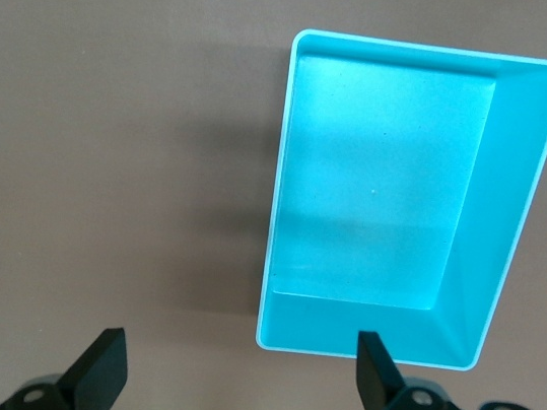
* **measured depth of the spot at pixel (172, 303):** 521 millimetres
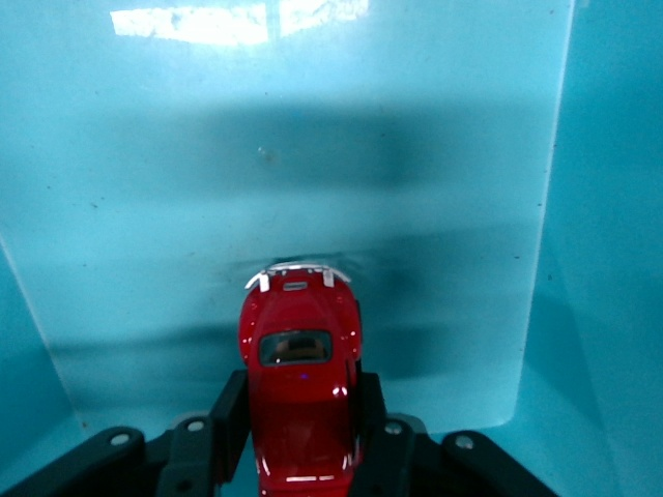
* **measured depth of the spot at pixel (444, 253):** 174 millimetres
